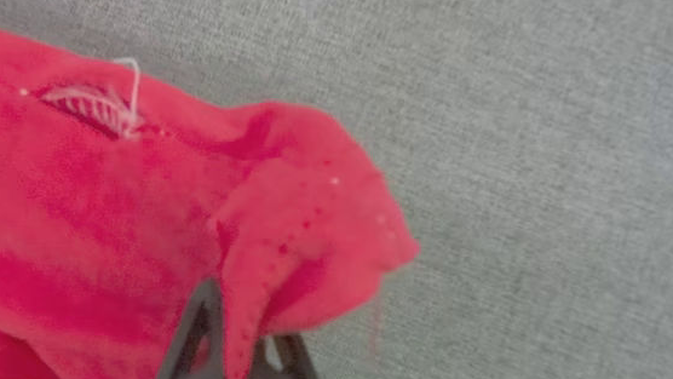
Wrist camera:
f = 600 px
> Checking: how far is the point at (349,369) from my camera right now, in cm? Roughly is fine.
Somewhere near 17 cm.
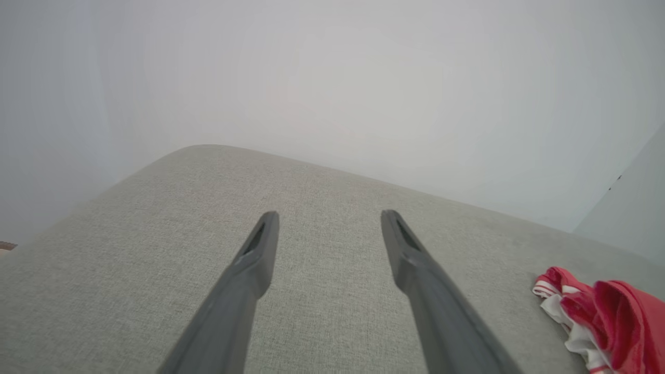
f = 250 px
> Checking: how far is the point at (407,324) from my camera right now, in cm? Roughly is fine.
Somewhere near 23 cm.
